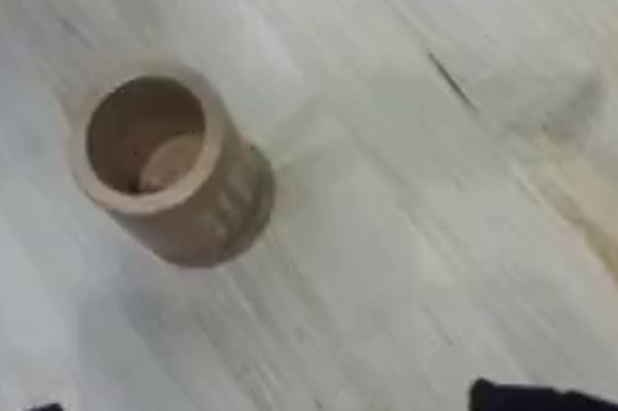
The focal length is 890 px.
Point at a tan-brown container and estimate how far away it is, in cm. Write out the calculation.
Location: (144, 120)
Endpoints: (110, 88), (233, 254)
Span in pixels = sqrt((233 - 110)**2 + (254 - 88)**2) = 207 px
Real span ~ 7.7 cm
Distance from the camera = focal length * real span / span in pixels = 890 * 7.7 / 207 = 33.1 cm
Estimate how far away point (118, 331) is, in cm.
35.8
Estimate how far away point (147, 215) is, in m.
0.302
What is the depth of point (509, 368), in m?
0.324
